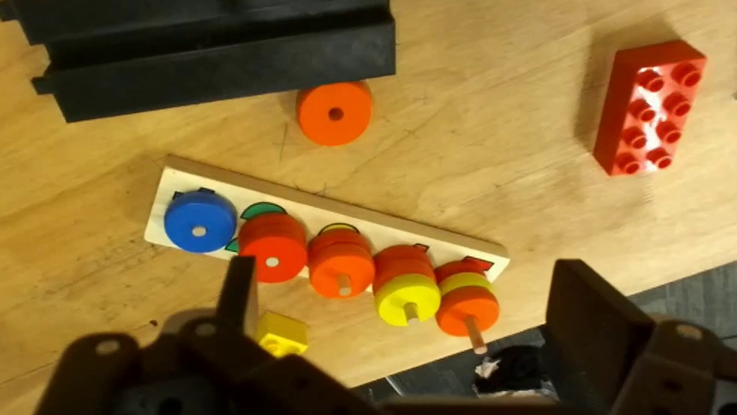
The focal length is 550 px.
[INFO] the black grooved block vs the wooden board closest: The black grooved block
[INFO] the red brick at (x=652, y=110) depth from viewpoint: 10.3 inches
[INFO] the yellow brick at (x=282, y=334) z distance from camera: 14.1 inches
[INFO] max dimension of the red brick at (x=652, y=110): 2.6 inches
